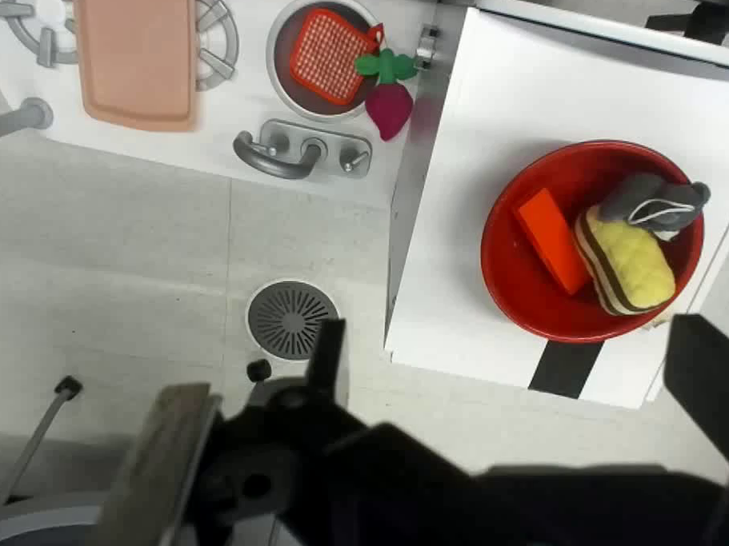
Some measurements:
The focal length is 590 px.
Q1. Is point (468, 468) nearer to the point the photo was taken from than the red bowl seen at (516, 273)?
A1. no

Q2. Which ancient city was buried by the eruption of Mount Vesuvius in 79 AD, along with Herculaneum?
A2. Pompeii

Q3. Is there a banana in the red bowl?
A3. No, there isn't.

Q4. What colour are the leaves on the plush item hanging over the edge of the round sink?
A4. Green

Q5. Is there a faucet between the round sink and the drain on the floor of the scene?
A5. Yes, there is a grey faucet there.

